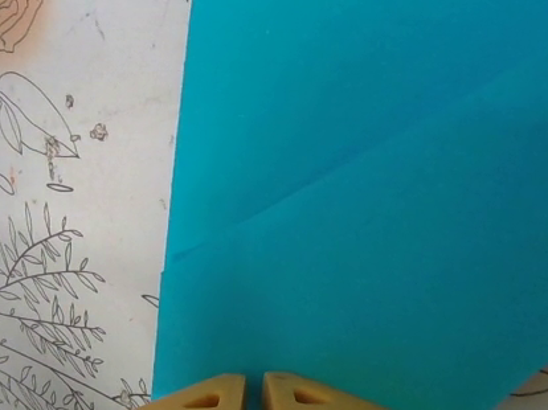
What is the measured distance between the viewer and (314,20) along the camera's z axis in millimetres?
71

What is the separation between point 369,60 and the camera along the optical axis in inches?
2.70

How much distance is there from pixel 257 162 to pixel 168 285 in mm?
32

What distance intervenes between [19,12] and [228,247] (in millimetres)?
63

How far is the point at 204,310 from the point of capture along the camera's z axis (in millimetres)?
93

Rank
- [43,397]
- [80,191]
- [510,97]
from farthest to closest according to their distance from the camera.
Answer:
[43,397]
[80,191]
[510,97]

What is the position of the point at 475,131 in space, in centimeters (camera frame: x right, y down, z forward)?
(2.4, -0.9, 6.4)

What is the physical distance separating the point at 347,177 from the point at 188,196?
0.096ft

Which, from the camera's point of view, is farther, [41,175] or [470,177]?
[41,175]

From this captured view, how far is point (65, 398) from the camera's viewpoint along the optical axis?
125 millimetres

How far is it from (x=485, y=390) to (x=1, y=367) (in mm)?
122

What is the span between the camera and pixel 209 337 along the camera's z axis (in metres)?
0.094

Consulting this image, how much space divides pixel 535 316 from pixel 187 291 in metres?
0.056

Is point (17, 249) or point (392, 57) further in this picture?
point (17, 249)

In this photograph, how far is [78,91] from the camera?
9.7 centimetres

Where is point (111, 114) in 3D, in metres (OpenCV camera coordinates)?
(-0.030, -0.017, 0.095)

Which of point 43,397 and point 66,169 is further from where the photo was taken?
point 43,397

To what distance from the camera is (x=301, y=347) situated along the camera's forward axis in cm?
8.4

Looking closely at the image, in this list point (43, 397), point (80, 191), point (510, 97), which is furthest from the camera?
point (43, 397)

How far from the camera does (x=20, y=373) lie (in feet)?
0.436

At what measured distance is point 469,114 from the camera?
0.064 m

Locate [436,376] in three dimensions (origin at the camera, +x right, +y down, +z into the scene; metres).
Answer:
(0.023, 0.024, 0.074)
